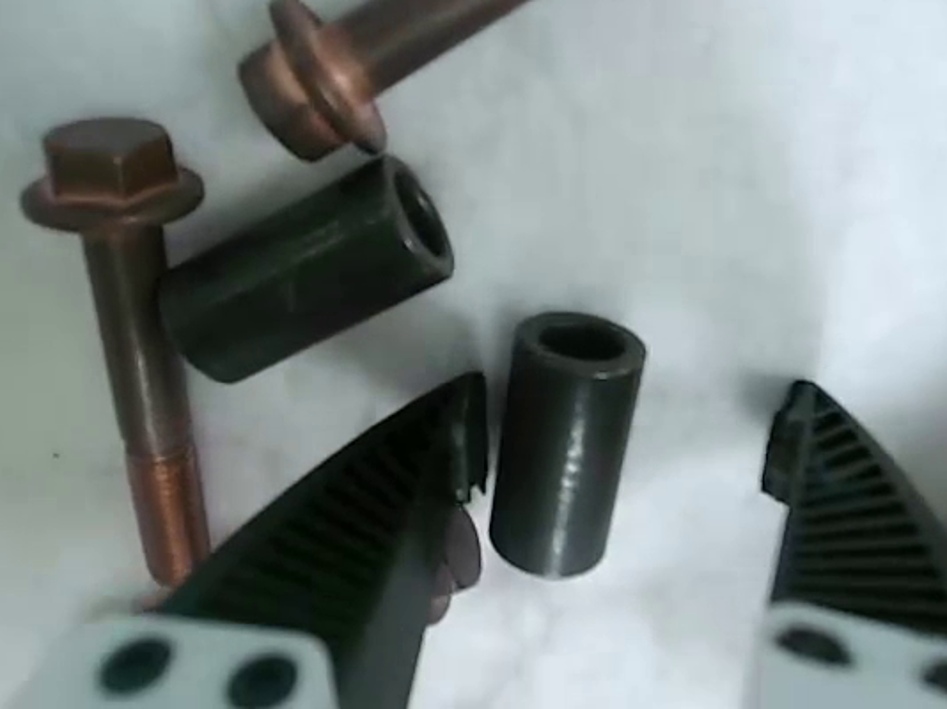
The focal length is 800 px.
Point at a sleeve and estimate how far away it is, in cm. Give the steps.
Position in the image: (564, 445)
Opposite edges: (538, 574), (586, 314)
Apparent size = sqrt((586 - 538)^2 + (574 - 314)^2) = 264 px
Real size ≈ 3.6 cm
Depth = focal length * real size / apparent size = 800 * 3.6 / 264 = 10.9 cm
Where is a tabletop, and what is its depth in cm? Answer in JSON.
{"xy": [866, 124], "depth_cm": 10.1}
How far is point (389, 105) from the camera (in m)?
0.10
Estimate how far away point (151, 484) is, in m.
0.11
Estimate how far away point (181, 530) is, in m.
0.12
